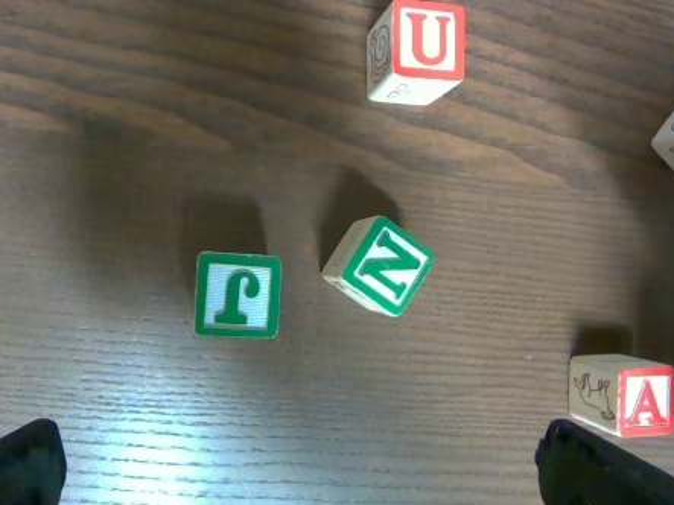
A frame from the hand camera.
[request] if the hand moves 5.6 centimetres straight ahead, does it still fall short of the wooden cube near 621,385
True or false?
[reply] true
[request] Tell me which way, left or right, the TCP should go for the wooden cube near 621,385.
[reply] right
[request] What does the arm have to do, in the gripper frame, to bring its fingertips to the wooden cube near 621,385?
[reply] right 14.0 centimetres, down 6.3 centimetres and forward 9.8 centimetres
